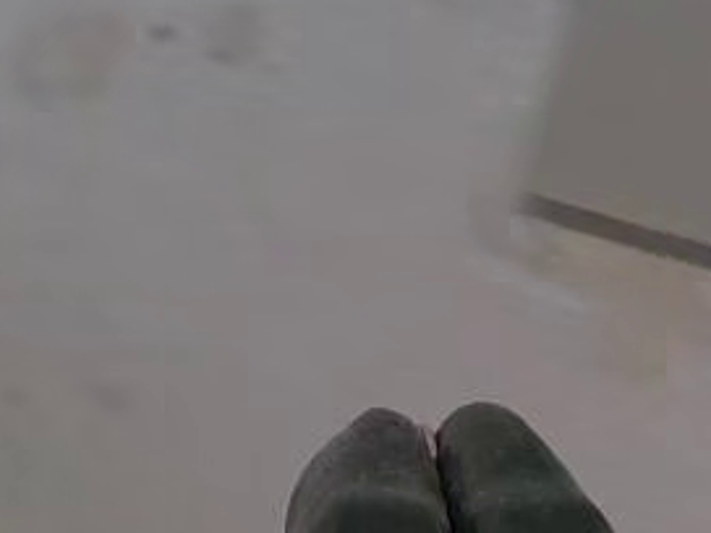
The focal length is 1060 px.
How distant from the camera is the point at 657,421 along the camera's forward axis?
356mm

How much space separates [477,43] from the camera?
0.375 m

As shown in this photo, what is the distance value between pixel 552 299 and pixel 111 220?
21.9cm

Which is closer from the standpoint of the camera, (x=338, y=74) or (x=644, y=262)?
(x=644, y=262)

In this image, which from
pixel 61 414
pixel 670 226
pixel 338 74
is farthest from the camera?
pixel 61 414

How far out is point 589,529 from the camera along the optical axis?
2.88 inches

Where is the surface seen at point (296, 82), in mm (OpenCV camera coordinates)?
(-23, -71, 420)

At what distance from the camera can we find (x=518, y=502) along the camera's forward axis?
0.075 metres

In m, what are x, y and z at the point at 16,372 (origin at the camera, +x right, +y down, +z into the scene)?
(-0.178, 0.056, 0.547)

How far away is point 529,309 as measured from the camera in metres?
0.377

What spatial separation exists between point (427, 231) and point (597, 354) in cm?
7.8

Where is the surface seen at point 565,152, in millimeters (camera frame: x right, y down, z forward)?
(70, -37, 362)

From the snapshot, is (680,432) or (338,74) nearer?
(680,432)

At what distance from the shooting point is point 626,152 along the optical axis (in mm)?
349

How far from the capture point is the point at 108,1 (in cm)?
46.9

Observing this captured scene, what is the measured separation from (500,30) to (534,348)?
0.110 meters

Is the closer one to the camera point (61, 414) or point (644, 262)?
point (644, 262)

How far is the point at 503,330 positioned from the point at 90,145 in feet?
0.717

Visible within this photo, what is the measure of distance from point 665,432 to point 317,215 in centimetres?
15.8

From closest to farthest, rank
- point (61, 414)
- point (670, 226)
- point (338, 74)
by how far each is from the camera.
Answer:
point (670, 226)
point (338, 74)
point (61, 414)

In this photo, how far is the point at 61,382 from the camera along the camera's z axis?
528 millimetres

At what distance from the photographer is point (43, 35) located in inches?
19.50

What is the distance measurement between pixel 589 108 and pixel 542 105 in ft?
0.056
